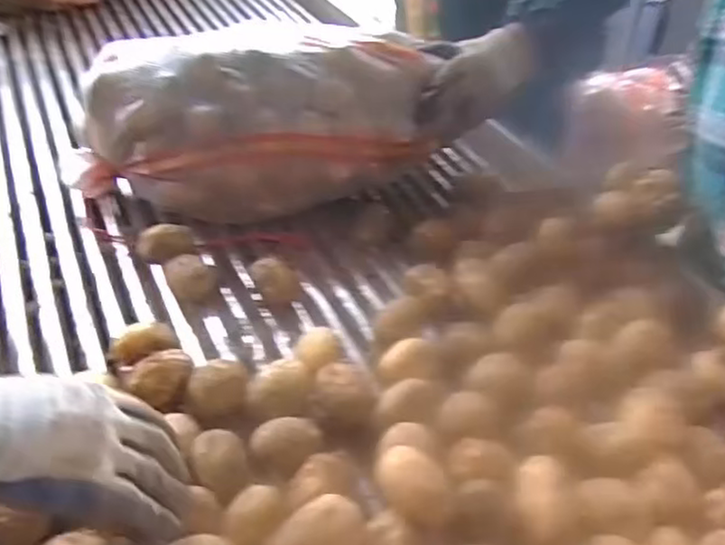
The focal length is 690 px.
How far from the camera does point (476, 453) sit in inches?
22.54

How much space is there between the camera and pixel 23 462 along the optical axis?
1.355 feet

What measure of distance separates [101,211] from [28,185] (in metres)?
0.129

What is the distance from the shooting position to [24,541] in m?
0.511

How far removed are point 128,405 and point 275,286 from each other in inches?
11.09

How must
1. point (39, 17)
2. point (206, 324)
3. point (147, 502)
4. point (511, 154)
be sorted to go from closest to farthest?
point (147, 502) → point (206, 324) → point (511, 154) → point (39, 17)

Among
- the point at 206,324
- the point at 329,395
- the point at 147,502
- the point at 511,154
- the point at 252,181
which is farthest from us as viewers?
the point at 511,154

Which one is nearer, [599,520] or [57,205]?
[599,520]

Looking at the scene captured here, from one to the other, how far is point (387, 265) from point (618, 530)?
416mm

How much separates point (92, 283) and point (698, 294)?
2.175ft

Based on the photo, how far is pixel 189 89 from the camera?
810 millimetres

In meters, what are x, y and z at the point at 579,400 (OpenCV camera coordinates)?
(0.210, 0.124, 0.669)

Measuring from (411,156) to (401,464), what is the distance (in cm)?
47.7

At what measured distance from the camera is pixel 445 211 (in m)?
0.996

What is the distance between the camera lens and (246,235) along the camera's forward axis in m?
0.854

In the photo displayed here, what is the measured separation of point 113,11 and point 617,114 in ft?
4.099

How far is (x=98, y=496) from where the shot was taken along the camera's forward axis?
0.434m

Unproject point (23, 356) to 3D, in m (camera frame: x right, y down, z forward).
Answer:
(-0.335, 0.083, 0.681)

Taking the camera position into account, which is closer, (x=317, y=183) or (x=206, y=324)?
(x=206, y=324)

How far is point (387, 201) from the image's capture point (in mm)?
982

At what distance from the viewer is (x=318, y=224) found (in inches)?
36.04

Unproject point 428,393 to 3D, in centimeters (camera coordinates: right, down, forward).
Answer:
(6.0, 10.9, 62.3)

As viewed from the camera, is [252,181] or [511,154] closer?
[252,181]
